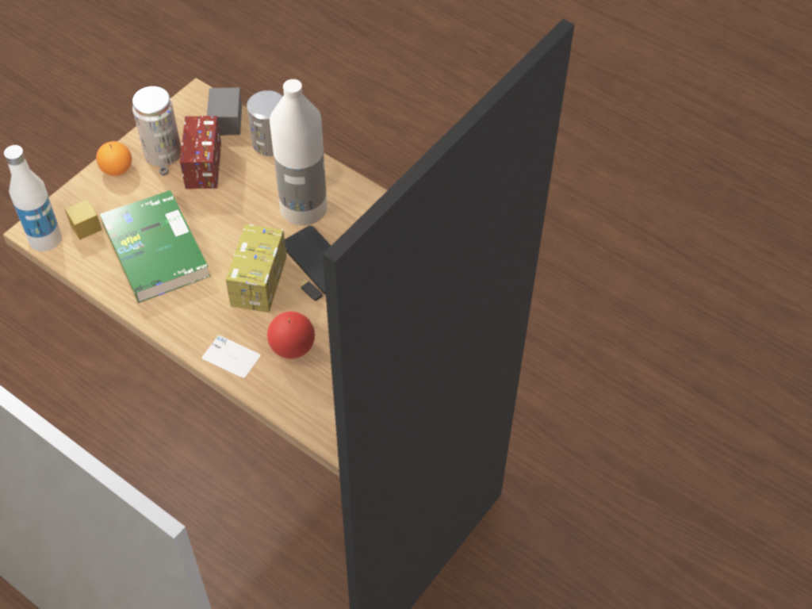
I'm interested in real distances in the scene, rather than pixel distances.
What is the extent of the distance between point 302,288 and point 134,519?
68.6cm

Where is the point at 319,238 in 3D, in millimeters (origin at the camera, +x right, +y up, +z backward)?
(-157, 121, -2225)

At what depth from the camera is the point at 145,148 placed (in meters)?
2.299

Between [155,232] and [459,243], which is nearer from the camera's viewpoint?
[459,243]

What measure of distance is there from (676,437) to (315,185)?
1.289 m

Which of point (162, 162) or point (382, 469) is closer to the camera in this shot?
point (382, 469)

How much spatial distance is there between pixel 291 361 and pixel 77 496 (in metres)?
0.497

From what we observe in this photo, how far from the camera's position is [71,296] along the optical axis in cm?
323.8

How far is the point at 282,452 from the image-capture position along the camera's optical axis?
297.2 cm

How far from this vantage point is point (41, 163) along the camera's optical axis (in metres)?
3.513

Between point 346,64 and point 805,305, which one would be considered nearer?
point 805,305

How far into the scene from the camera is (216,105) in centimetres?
236.1

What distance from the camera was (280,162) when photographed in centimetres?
212.9

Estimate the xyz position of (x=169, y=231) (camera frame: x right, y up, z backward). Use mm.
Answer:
(-427, 131, -2201)

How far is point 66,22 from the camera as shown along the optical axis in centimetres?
386.2

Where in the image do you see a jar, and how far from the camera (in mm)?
[157,126], 2240 mm

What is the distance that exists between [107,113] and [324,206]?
1.612 metres

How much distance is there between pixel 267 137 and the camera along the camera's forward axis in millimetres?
2304
